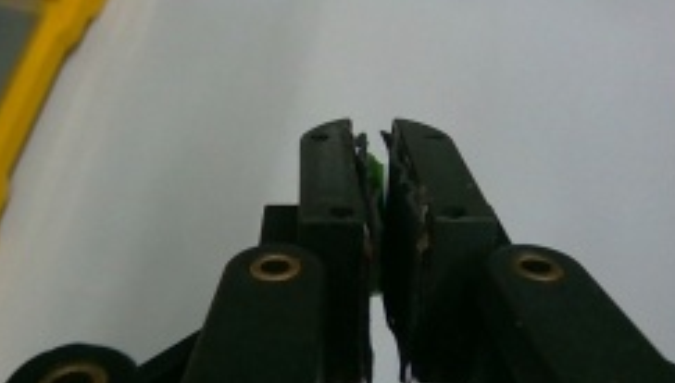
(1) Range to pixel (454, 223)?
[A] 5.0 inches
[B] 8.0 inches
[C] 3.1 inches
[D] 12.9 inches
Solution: [C] 3.1 inches
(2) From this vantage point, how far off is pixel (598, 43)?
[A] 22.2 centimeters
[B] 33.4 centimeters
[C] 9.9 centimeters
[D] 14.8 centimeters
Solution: [B] 33.4 centimeters
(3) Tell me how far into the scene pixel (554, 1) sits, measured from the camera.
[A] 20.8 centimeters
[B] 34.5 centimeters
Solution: [B] 34.5 centimeters
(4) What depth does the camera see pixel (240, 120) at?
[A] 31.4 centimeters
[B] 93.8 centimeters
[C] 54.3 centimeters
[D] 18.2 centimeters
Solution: [A] 31.4 centimeters
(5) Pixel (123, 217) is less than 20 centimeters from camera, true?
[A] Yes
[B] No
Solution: [B] No
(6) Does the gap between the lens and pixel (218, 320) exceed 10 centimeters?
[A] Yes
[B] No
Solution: [B] No
